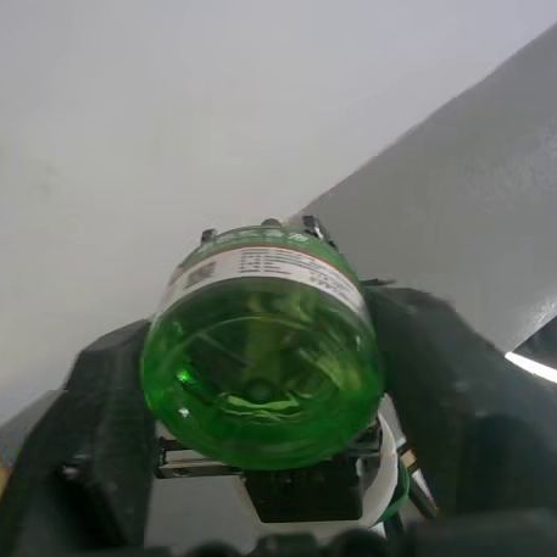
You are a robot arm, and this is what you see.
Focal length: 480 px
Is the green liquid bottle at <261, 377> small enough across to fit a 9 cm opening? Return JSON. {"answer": true}
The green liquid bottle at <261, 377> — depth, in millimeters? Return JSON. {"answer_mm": 91}
